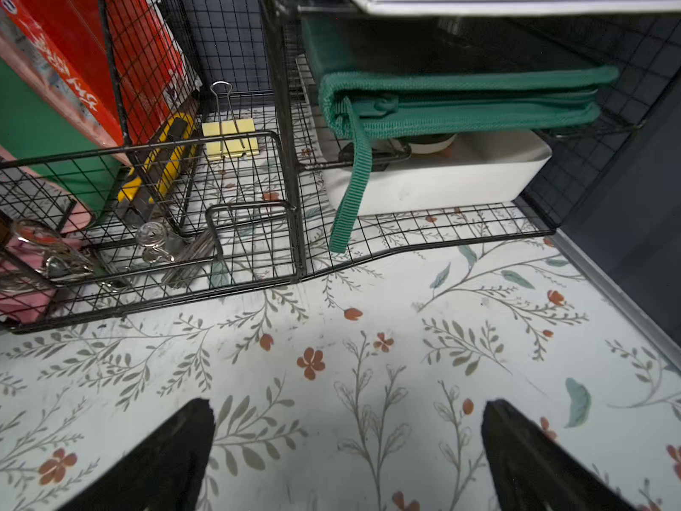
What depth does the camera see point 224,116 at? 360mm from the camera.
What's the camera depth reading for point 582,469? Point 582,469 sits about 66mm away.
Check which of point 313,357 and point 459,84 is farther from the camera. Point 313,357 is the more distant one.
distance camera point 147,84 Somewhere near 275mm.
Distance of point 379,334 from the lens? I'd estimate 193mm.
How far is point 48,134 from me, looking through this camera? Close to 217mm.
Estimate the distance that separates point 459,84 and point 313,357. The distance is about 167mm.
